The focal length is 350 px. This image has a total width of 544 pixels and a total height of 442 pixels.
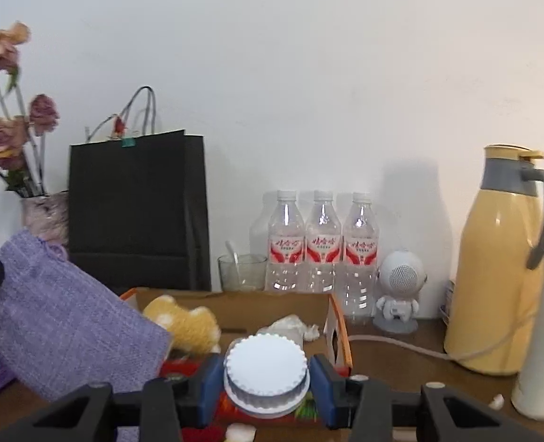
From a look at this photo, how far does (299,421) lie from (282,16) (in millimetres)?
658

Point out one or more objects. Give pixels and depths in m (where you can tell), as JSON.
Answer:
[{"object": "yellow jug", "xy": [501, 260], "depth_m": 0.385}, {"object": "yellow plush toy", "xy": [183, 317], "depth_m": 0.411}, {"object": "white round lid", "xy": [266, 371], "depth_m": 0.129}, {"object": "hanging purple cloth pouch", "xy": [62, 321]}, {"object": "crumpled white tissue", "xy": [289, 326]}, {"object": "cardboard box", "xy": [280, 305], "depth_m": 0.532}]

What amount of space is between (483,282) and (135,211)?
54.3cm

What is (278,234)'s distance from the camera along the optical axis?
597 mm

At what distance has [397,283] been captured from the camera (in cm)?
54.7

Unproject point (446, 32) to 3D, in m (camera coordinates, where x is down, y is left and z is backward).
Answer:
(-0.380, -0.331, -0.548)

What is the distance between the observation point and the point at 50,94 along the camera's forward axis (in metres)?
0.674

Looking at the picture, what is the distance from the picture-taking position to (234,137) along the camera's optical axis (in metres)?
0.631

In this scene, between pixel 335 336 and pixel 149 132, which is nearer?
pixel 335 336

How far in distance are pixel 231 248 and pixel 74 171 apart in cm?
33.3

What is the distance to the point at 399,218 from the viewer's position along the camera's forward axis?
0.606 m

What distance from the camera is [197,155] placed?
588 mm

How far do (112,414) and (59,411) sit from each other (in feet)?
0.048

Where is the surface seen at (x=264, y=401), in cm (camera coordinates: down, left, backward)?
(6.8, 0.3, -12.1)

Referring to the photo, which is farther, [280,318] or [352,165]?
[352,165]

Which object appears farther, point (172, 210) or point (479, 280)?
point (172, 210)

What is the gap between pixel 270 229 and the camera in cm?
60.6

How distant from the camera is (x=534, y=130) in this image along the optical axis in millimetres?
543
